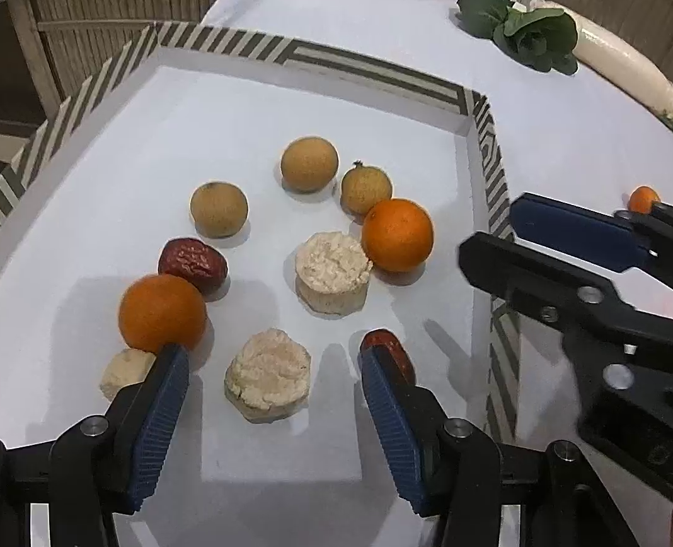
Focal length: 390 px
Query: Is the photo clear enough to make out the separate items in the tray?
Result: Yes, the items are clear enough to tell apart, though the image looks a little grainy.
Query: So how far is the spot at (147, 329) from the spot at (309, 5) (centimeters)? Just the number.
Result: 35.0
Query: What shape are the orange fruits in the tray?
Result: Round, like balls
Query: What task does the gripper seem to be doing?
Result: Picking up food items from a tray
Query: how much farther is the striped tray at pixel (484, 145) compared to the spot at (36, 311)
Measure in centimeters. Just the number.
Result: 7.7
